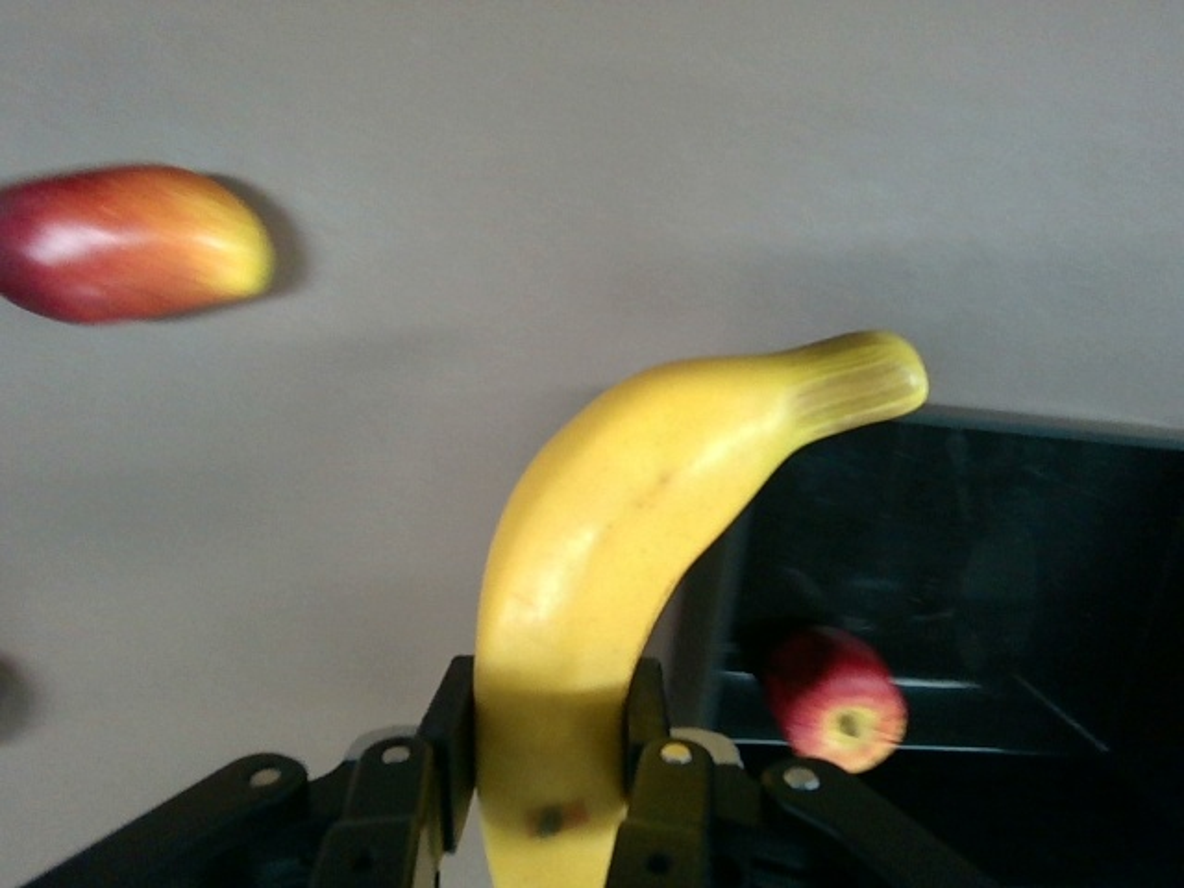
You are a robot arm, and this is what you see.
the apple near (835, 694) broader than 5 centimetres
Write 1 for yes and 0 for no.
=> 1
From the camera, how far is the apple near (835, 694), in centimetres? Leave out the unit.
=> 36.3
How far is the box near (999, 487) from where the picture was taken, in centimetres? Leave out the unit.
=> 41.3
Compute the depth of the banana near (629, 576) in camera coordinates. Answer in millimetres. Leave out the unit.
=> 130
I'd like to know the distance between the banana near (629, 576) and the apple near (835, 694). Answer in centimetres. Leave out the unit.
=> 27.9
